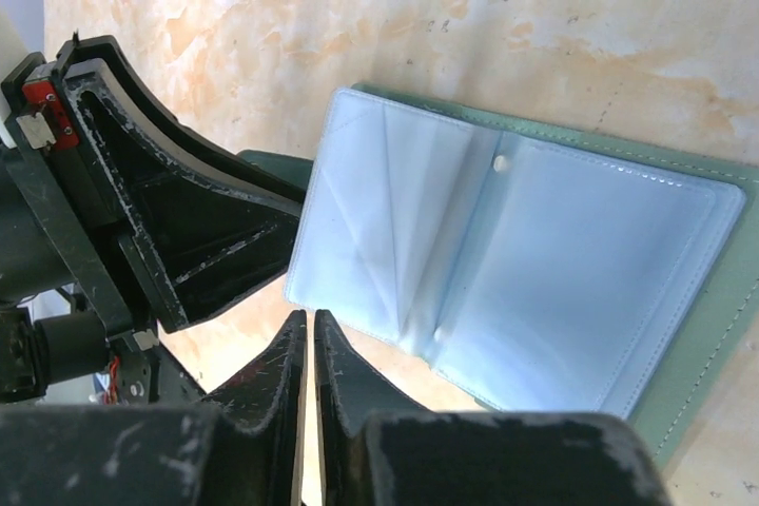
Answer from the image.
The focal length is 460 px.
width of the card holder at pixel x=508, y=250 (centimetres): 10
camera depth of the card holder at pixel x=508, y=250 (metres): 0.17
